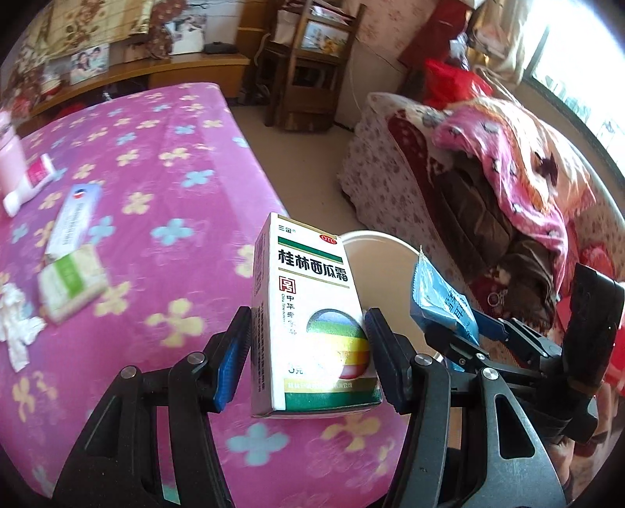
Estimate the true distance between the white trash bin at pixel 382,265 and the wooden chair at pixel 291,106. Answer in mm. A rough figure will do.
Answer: Approx. 1090 millimeters.
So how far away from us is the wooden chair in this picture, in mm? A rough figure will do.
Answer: Approx. 1129 millimeters.
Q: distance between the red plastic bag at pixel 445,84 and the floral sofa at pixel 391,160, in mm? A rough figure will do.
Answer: Approx. 431 millimeters.
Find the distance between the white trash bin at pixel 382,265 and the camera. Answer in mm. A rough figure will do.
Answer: Approx. 465 millimeters.
